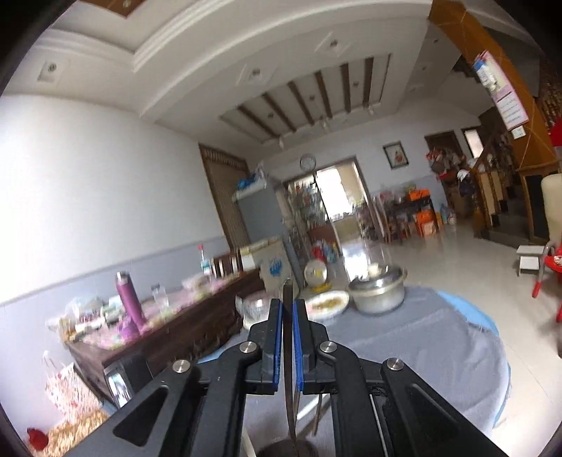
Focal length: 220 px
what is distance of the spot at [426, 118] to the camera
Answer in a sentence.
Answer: The spot at [426, 118] sits 354.3 centimetres from the camera.
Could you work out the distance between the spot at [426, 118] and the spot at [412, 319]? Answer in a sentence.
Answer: The spot at [426, 118] and the spot at [412, 319] are 532.5 centimetres apart.
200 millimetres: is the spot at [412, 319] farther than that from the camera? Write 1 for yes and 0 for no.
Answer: 1
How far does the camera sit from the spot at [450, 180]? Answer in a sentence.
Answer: Looking through the camera, the spot at [450, 180] is about 365.8 centimetres away.
